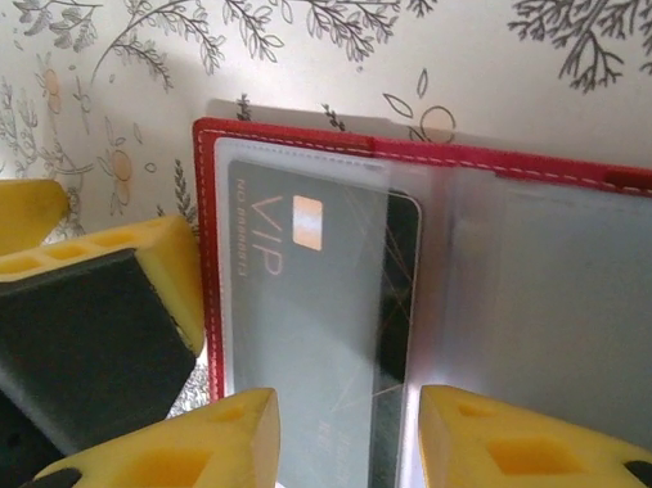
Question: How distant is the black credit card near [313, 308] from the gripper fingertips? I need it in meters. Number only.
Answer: 0.031

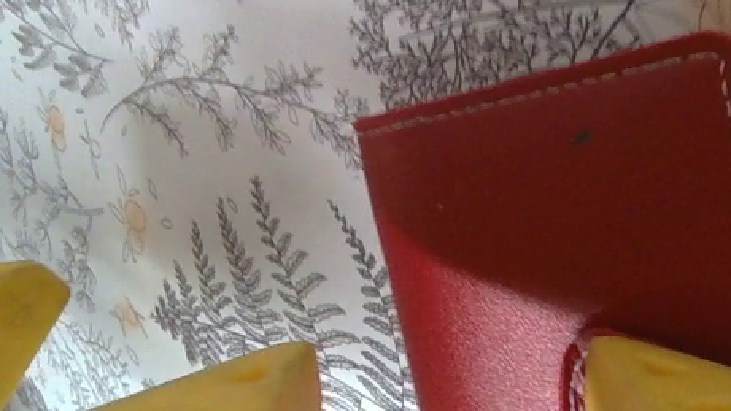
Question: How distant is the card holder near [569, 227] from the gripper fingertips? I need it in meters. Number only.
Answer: 0.027

